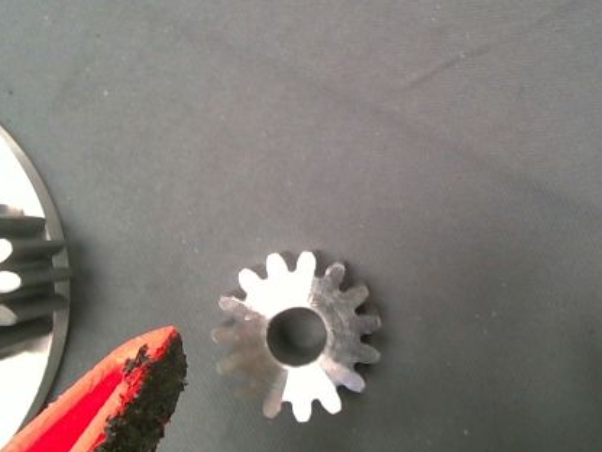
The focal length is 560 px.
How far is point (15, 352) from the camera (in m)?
0.150
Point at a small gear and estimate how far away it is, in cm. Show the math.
Location: (287, 289)
Endpoints: (239, 277), (358, 392)
Span in pixels = √((358 − 239)² + (392 − 277)²) = 165 px
Real span ≈ 4.3 cm
Depth = focal length × real span ÷ span in pixels = 560 × 4.3 ÷ 165 = 14.6 cm
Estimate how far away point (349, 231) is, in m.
0.163
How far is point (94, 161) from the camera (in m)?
0.160
